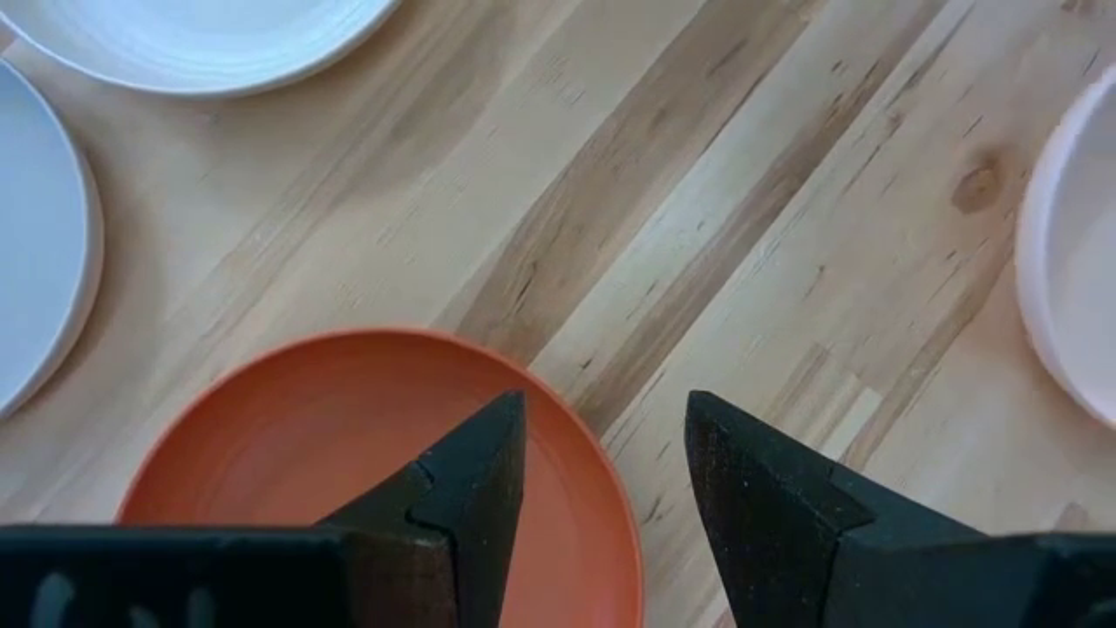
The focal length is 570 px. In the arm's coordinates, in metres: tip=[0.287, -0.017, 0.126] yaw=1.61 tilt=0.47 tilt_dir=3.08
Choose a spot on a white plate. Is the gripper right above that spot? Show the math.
White plate: at (53, 241)
Going straight down, the gripper lands at: (574, 401)
Gap right in the image: about -0.222 m
Gap up in the image: about 0.068 m
Image right, in the arm's axes = (cos(yaw), sin(yaw)) = (cos(1.61), sin(1.61)) = (-0.039, 0.999)
Image up, in the arm's axes = (-sin(yaw), cos(yaw)) = (-0.999, -0.039)
Move = gap right * image right + gap up * image up = -0.222 * (-0.039, 0.999) + 0.068 * (-0.999, -0.039) = (-0.059, -0.224) m
New position = tip + move = (0.287, -0.017) + (-0.059, -0.224) = (0.228, -0.241) m
Distance to move = sqrt((-0.059)^2 + (-0.224)^2) = 0.232 m
Lined up (within 0.02 m)? 0.232 >= 0.02, so no
